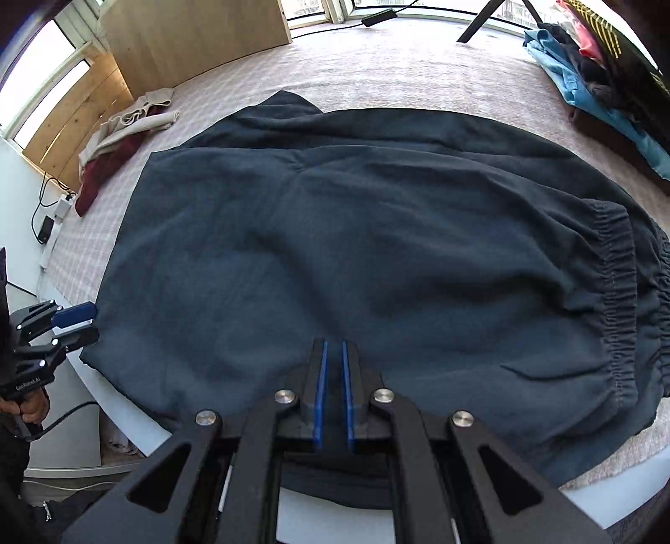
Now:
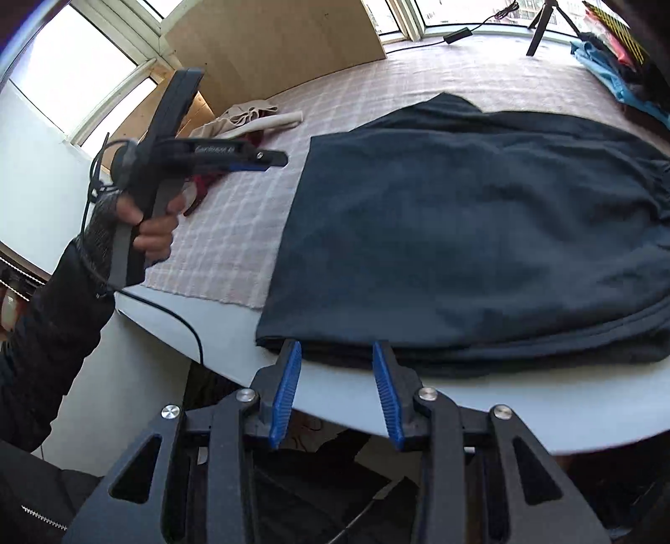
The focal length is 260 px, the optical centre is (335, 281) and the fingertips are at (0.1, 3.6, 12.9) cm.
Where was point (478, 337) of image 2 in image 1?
[179, 415]
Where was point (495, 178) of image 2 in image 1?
[258, 219]
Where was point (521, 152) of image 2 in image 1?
[322, 177]
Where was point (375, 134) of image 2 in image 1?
[183, 154]
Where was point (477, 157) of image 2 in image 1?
[256, 187]
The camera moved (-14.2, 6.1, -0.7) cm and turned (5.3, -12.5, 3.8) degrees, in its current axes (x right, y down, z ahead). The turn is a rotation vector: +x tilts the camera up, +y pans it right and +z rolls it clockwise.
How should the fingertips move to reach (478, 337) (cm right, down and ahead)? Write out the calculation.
In image 1: (179, 415)
Lens distortion: too large to triangulate
Depth ≈ 13.7 cm
Right of the camera ≈ 8.7 cm
Down from the camera ≈ 3.4 cm
Offset = (right, down, depth) - fingertips = (8.7, 3.4, 13.7) - (0.1, 3.6, 12.9) = (8.6, -0.2, 0.8) cm
Is that point where the fingertips would close? no
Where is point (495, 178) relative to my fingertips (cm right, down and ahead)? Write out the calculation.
In image 1: (258, 219)
Lens distortion: too large to triangulate
Depth ≈ 16.9 cm
Right of the camera ≈ 12.9 cm
Down from the camera ≈ -8.3 cm
Offset = (right, down, depth) - fingertips = (12.9, -8.3, 16.9) - (0.1, 3.6, 12.9) = (12.8, -11.9, 4.0) cm
Is that point where the fingertips would close? no
